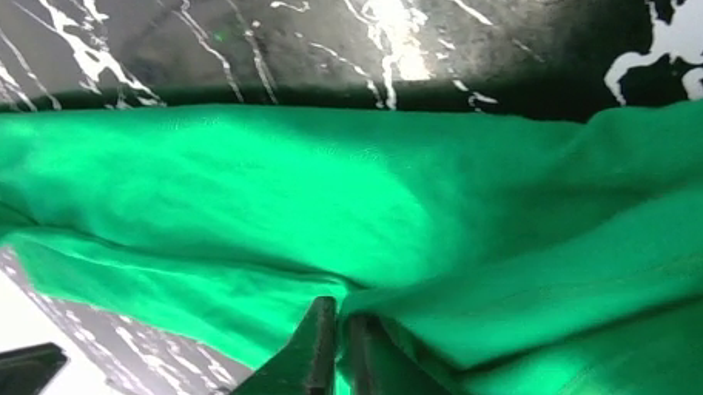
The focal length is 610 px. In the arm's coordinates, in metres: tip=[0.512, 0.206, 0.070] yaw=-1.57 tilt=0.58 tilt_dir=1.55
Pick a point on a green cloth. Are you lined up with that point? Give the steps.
Green cloth: pixel (631, 261)
Where the gripper would land: (429, 193)
Error right in the image ≈ 0.055 m
Error up in the image ≈ 0.020 m (measured parallel to the ground, though from here the point appears below the landing spot)
Image right, in the arm's axes = (cos(yaw), sin(yaw)) = (cos(-1.57), sin(-1.57)) = (0.001, -1.000)
Image up, in the arm's axes = (-sin(yaw), cos(yaw)) = (1.000, 0.001)
Move = error right × image right + error up × image up = 0.055 × (0.001, -1.000) + 0.020 × (1.000, 0.001) = (0.020, -0.055) m
Goal = tip + move = (0.512, 0.206) + (0.020, -0.055) = (0.532, 0.151) m
Length of the move = √(0.020² + (-0.055)²) = 0.059 m
Lined up (within 0.02 m)? 0.059 ≥ 0.02, so no
